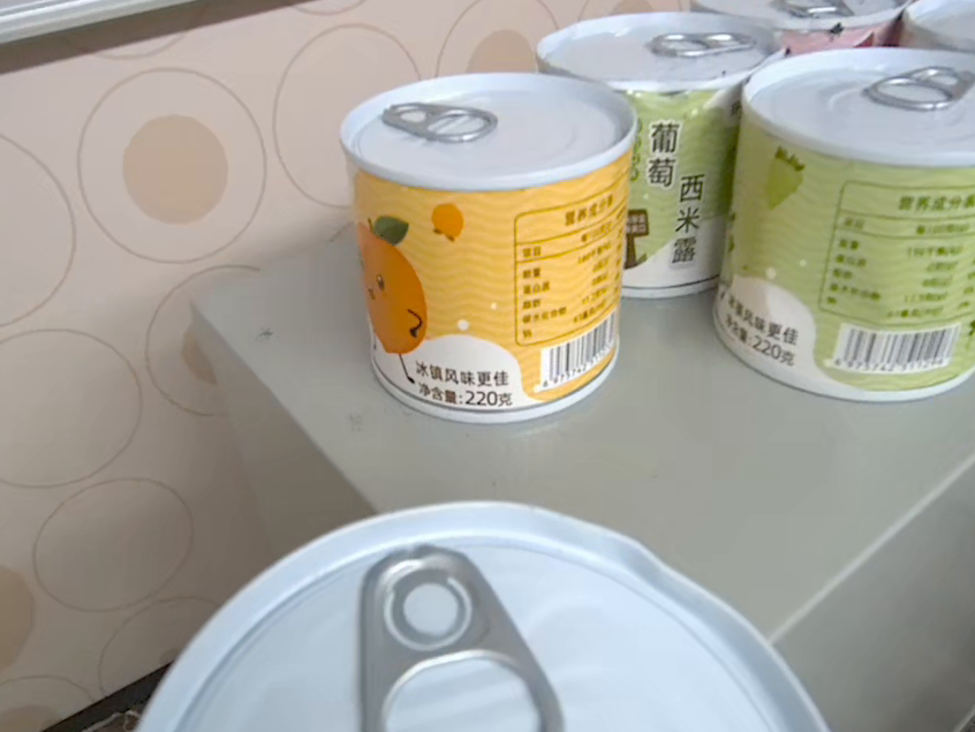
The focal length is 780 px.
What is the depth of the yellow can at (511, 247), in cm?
19.5
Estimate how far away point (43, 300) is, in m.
0.440
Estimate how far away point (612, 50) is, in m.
0.241
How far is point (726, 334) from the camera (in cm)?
22.5
